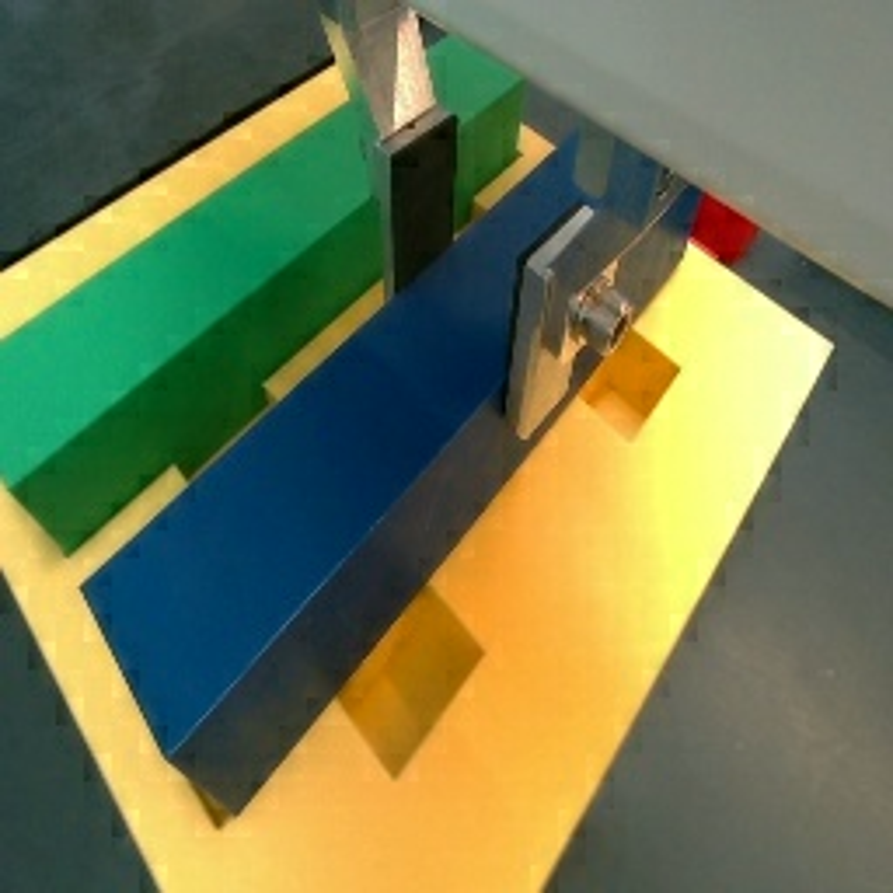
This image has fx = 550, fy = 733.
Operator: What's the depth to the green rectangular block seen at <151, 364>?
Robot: ~14.5 cm
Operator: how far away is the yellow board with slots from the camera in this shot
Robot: ~12.9 cm
